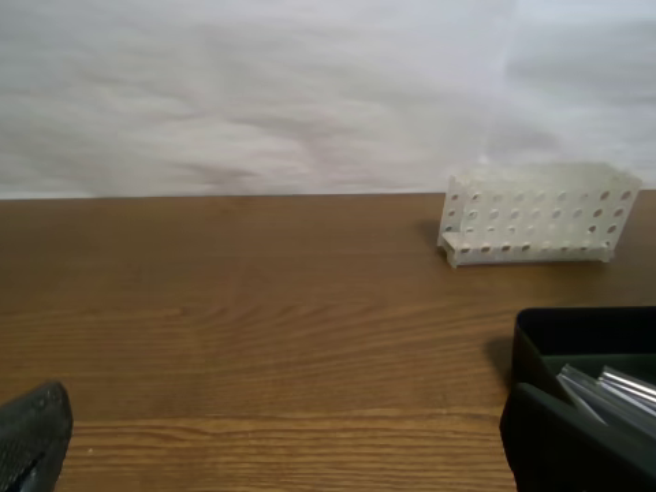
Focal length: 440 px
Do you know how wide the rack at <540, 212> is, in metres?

0.103 m

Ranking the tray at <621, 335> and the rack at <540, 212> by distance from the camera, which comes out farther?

The rack

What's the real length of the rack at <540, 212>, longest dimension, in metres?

0.192 m

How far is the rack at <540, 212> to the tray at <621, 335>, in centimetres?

14.8 cm

